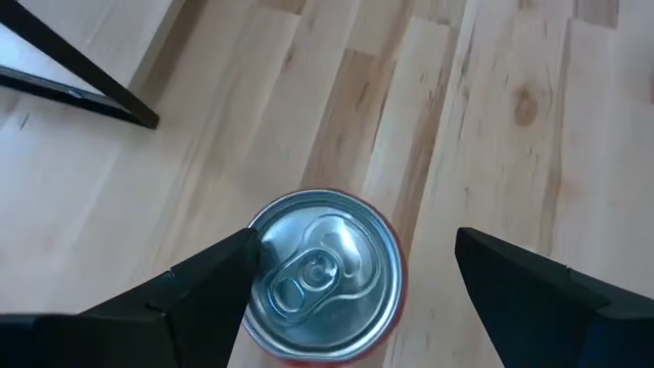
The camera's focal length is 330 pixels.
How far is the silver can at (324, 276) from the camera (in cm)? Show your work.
True size ≈ 4.7 cm
Endpoints: (259, 273), (405, 281)
Apparent size = sqrt((405 - 259)^2 + (281 - 273)^2) = 146 px
Distance = focal length * true size / apparent size = 330 * 4.7 / 146 = 10.6 cm
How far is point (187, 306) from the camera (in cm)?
6.5
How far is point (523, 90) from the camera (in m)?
0.267
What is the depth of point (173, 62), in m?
0.258
